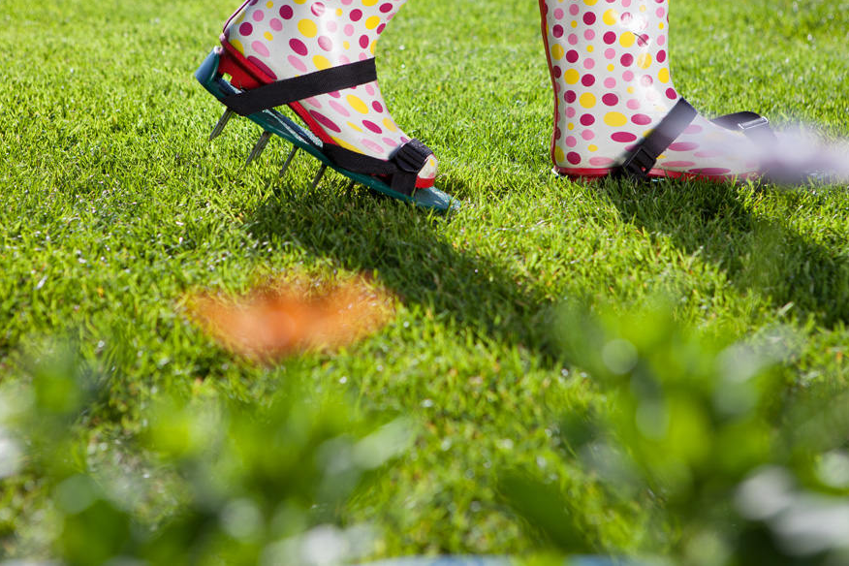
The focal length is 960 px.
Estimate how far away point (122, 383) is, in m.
0.713
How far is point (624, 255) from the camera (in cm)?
88.9
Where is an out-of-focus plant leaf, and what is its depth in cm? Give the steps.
Position in the image: (548, 513)
Endpoints: (503, 476), (592, 551)
Size in the image = √((592 - 503)² + (551 - 476)²) = 116 px
True size ≈ 4.8 cm
Distance = focal length × true size / size in the image = 960 × 4.8 / 116 = 39.7 cm
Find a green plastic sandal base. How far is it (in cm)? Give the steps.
Position in the image: (314, 142)
Endpoints: (196, 73), (454, 210)
Size in the image = √((454 - 196)² + (210 - 73)²) = 292 px
True size ≈ 29.1 cm
Distance = focal length × true size / size in the image = 960 × 29.1 / 292 = 95.7 cm
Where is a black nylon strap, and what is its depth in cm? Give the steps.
Position in the image: (302, 87)
Endpoints: (225, 105), (374, 68)
Size in the image = √((374 - 225)² + (105 - 68)²) = 154 px
True size ≈ 15.1 cm
Distance = focal length × true size / size in the image = 960 × 15.1 / 154 = 94.1 cm
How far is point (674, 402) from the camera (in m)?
0.391
